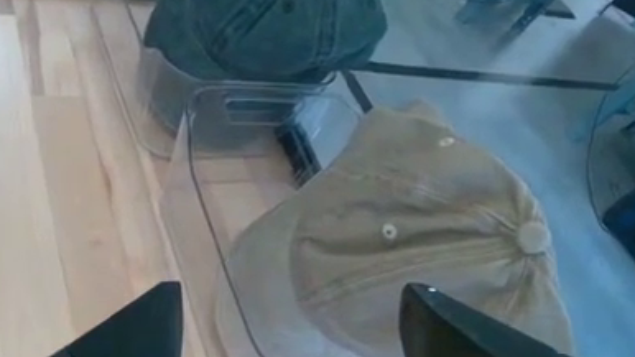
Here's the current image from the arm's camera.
Want to know: the cap at pixel (x=268, y=13) or the tan hat, nearer the gripper tips?
The tan hat.
